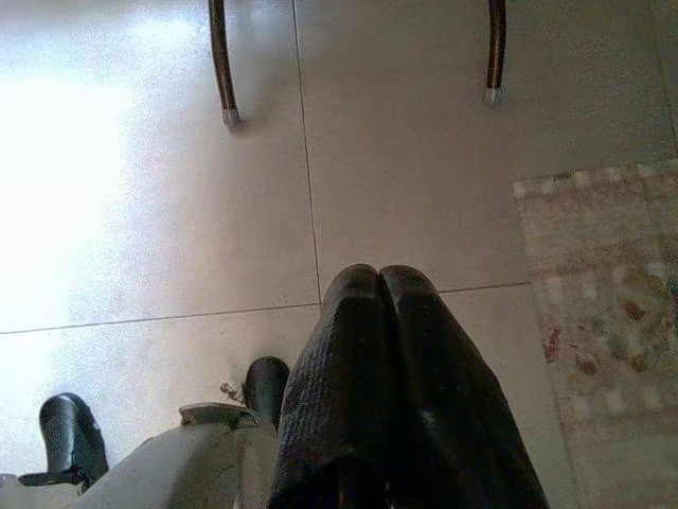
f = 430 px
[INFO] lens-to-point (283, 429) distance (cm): 6
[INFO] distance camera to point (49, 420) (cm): 64
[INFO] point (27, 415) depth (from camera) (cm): 65
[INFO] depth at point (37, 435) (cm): 65
